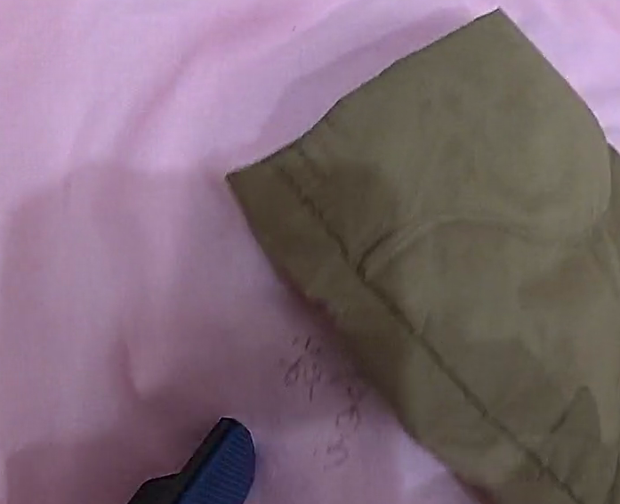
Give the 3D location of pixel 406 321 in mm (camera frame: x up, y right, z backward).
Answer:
(-14, 19, -109)

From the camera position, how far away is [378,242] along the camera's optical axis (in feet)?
0.370

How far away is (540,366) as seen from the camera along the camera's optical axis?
4.34 inches

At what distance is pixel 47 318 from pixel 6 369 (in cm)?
1.4

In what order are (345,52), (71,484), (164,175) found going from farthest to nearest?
(345,52) > (164,175) > (71,484)

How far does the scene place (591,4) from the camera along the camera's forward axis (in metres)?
0.186

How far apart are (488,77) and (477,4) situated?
45mm

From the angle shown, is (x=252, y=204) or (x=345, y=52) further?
(x=345, y=52)

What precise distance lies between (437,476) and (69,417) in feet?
0.247

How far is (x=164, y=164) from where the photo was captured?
4.48 inches

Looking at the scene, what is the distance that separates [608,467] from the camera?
0.106 metres

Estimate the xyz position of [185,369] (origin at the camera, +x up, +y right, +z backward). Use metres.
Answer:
(-0.022, -0.025, -0.103)

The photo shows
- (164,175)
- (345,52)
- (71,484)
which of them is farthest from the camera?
(345,52)

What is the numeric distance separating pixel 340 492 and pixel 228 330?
38 mm

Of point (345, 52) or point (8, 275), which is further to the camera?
point (345, 52)

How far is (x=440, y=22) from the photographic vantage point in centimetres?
15.1

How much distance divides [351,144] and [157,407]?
6.9cm

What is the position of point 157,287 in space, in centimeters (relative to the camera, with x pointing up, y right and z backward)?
(-0.7, -3.0, -10.5)

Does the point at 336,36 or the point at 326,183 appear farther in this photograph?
the point at 336,36

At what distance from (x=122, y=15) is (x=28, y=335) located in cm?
7.9

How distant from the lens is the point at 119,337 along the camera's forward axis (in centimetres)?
10.1

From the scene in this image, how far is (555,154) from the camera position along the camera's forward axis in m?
0.129

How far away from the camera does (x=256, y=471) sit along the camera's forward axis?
0.099m
